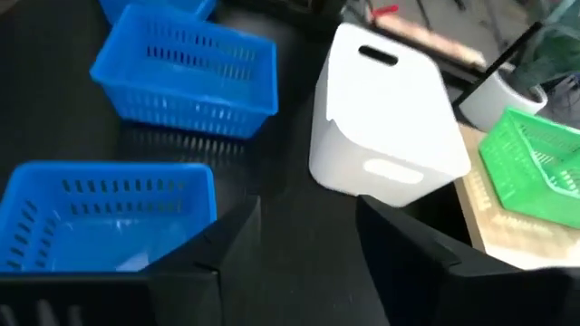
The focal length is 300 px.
(1) Moving the blue basket seen at x=184, y=71 toward the green basket seen at x=542, y=140: is that a move to the left or to the right in this view?
A. left
B. right
Solution: B
(2) In this gripper camera view, is the blue basket seen at x=184, y=71 too wide to fit between fingers that open to 6 cm?
A. Yes
B. No
Solution: A
(3) Which way does the green basket seen at x=542, y=140 have to go in the picture to reach the blue basket seen at x=184, y=71? Up or down?
A. down
B. up
Solution: B
